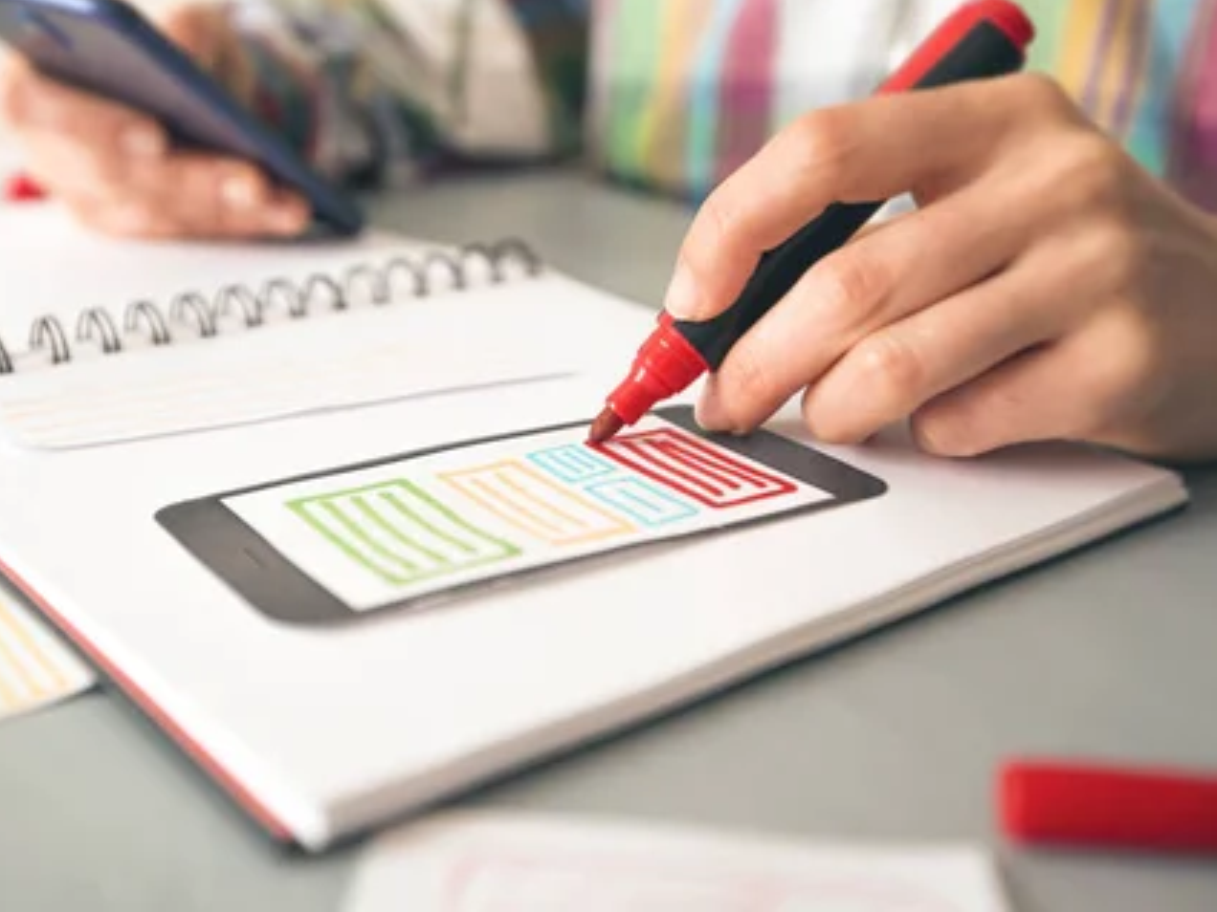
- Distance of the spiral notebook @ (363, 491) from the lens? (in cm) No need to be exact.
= 40
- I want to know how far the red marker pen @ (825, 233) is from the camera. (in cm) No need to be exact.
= 44
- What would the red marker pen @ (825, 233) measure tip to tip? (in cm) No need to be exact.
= 13
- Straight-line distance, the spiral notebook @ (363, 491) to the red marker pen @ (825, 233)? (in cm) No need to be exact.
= 11
